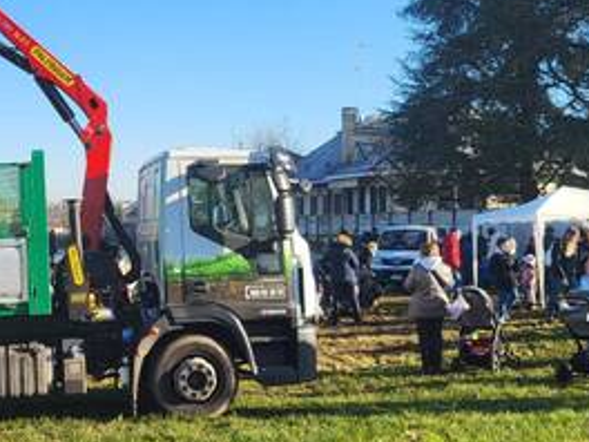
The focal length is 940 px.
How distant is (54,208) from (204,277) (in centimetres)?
183

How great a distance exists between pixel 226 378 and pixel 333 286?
8.58 metres

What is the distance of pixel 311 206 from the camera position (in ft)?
202

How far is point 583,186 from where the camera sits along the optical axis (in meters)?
34.2

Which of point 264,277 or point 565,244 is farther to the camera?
point 565,244

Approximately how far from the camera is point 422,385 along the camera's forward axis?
10.9 metres

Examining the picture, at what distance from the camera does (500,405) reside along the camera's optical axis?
9639 millimetres

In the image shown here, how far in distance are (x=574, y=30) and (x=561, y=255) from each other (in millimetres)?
14655

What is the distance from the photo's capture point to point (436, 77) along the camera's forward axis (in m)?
34.9

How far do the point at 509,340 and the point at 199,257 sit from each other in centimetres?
659

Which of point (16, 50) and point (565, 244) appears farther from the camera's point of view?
point (565, 244)

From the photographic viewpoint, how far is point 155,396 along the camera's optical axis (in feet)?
30.1

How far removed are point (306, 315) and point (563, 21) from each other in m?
25.1

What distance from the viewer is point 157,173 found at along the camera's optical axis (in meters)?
9.60

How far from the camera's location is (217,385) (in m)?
9.32

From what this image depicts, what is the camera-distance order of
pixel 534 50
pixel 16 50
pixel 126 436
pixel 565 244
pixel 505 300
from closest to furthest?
pixel 126 436 → pixel 16 50 → pixel 505 300 → pixel 565 244 → pixel 534 50

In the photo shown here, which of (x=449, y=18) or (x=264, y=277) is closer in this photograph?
(x=264, y=277)

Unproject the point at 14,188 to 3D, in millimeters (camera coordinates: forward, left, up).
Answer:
(8778, 2679, 308)

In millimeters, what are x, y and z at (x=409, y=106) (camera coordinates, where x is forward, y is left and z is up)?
(35250, -4182, 4252)

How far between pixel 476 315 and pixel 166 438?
4936 mm

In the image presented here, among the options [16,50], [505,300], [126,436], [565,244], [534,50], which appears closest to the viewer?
[126,436]

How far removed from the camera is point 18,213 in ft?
28.8

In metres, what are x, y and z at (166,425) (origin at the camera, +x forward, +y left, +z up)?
(8.77, 1.21, -1.91)
